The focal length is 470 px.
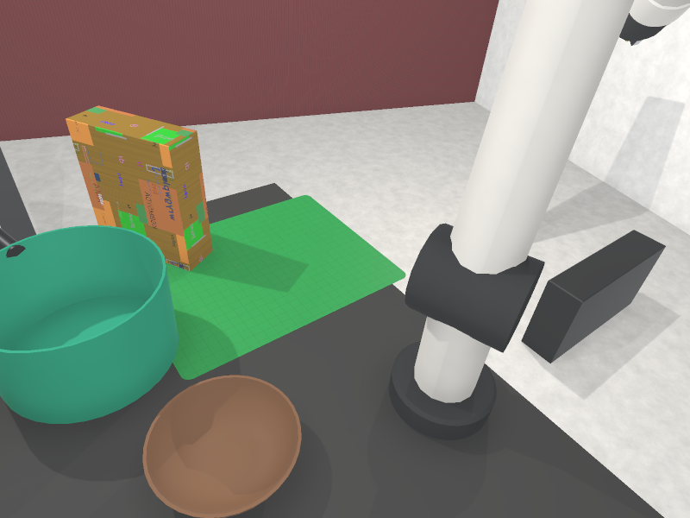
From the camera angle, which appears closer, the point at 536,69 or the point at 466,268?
the point at 536,69

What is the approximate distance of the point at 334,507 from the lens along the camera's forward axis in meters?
0.440

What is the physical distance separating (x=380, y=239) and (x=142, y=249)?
181.4 cm

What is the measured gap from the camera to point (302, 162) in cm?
292.2

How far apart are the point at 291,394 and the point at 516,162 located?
347 millimetres

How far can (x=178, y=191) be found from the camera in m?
0.607

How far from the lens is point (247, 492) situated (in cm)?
43.8

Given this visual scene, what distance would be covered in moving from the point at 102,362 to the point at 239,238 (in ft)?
1.115

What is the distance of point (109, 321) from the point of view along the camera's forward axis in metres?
0.596

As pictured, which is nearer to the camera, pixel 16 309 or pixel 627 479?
pixel 16 309

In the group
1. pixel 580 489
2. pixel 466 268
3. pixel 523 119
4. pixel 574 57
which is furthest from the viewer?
pixel 580 489

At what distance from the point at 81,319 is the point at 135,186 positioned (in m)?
0.185

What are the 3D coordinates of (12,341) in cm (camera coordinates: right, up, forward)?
(-39.5, -9.8, 55.6)

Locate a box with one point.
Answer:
(145, 180)

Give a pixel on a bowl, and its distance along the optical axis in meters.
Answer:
[222,446], 0.475 meters

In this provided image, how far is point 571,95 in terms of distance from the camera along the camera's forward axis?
33.0cm

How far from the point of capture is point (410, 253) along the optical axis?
2.259 meters

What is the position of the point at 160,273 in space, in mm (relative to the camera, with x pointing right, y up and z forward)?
(-223, -17, 566)

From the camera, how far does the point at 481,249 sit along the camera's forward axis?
1.282ft

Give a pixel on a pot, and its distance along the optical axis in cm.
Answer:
(76, 306), 61.3 cm
